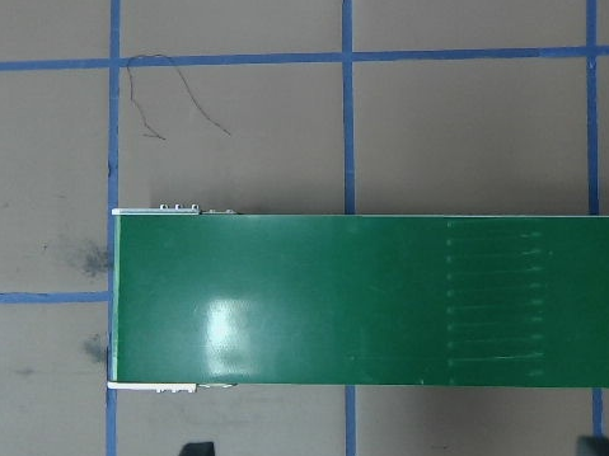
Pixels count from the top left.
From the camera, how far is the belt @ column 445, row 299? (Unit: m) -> 0.50
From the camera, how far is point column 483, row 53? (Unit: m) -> 0.58
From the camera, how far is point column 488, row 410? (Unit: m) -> 0.56
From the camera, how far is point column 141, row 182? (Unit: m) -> 0.62
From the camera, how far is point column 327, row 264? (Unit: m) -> 0.52
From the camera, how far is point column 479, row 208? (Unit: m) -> 0.57
